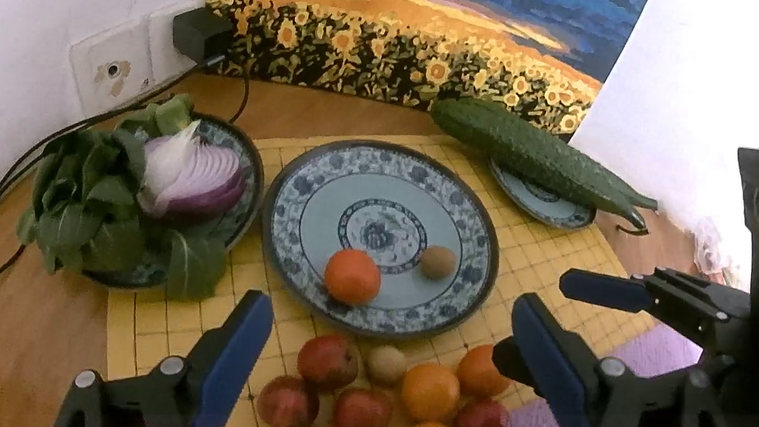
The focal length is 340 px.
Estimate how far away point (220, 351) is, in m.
0.075
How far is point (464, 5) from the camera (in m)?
0.309
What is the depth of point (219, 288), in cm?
19.6
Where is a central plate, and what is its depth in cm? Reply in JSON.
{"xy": [463, 213], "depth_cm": 28.3}
